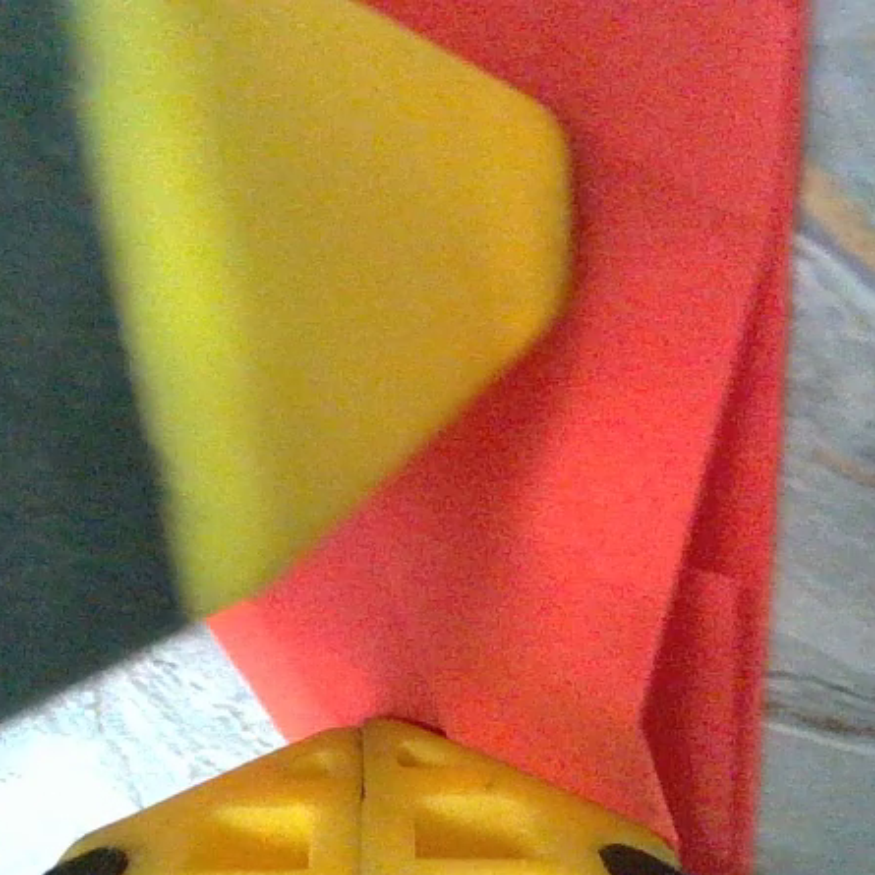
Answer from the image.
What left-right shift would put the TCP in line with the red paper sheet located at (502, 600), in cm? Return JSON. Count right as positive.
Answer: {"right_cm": 1.4}
